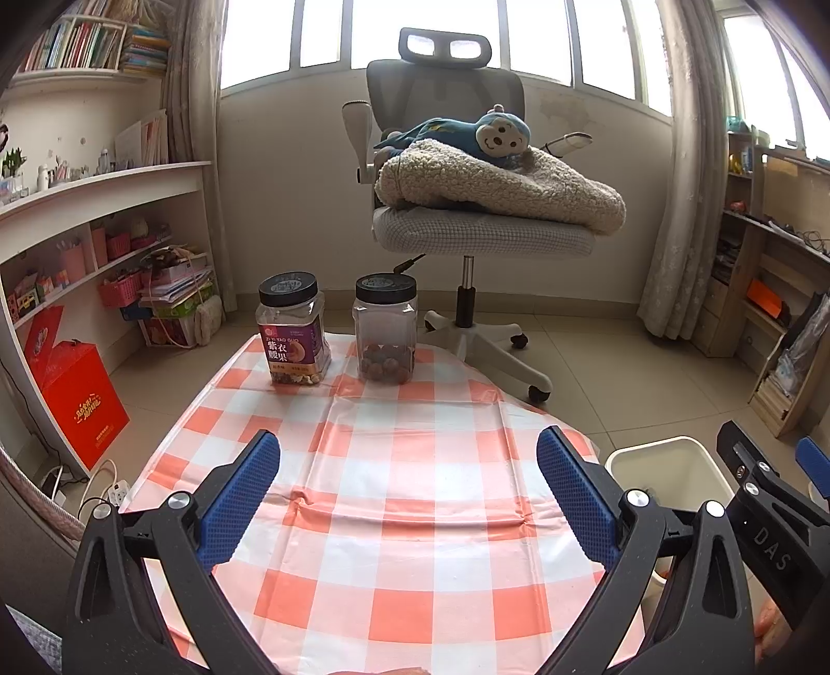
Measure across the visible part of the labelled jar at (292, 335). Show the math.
True size ≈ 18.5 cm
Opposite edges: (285, 272), (298, 384)
Size in pixels = √((298 − 285)² + (384 − 272)²) = 113 px
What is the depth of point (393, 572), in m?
0.254
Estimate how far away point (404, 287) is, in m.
0.467
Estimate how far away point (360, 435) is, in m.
0.420
